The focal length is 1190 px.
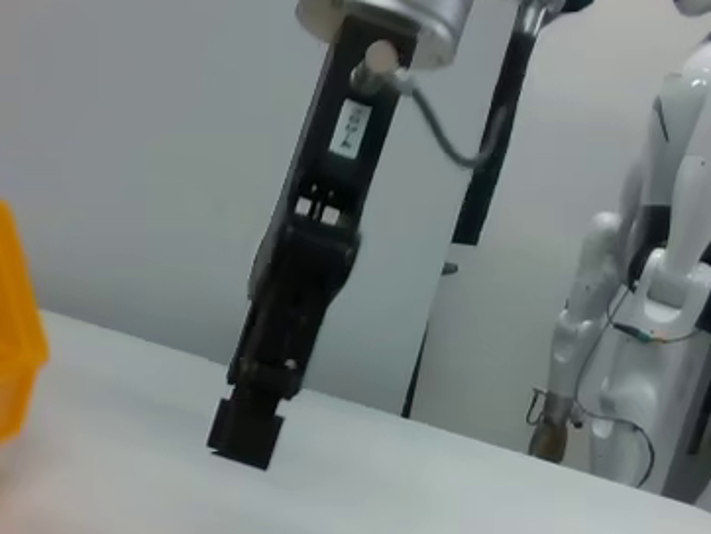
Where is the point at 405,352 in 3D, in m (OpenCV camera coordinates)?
(0.037, 0.064, 0.893)

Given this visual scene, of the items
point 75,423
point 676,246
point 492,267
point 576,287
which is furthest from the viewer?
point 492,267

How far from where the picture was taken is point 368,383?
0.895 m

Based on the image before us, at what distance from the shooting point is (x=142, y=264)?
2.930 ft

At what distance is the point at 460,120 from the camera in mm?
863

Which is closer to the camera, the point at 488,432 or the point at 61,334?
the point at 61,334

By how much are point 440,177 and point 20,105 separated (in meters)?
0.316

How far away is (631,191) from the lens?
7.257 feet

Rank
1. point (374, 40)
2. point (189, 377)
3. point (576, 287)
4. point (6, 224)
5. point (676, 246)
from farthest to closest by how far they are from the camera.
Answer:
point (576, 287) → point (676, 246) → point (189, 377) → point (6, 224) → point (374, 40)

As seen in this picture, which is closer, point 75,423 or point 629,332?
point 75,423

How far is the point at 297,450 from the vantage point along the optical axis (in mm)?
682

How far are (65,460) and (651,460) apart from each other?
1433mm

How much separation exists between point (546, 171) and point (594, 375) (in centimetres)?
80.5

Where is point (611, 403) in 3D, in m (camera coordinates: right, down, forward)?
(0.391, 0.210, 1.874)

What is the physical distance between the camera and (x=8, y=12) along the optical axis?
2.862 ft

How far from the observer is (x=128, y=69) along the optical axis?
0.872 m

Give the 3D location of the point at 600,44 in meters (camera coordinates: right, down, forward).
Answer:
(0.519, -0.477, 2.641)

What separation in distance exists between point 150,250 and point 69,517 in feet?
1.326

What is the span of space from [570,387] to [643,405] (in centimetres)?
49.9

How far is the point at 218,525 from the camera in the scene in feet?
1.790

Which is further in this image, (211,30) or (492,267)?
(492,267)

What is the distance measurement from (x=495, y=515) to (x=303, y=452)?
113mm

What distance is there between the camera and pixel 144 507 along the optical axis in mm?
540
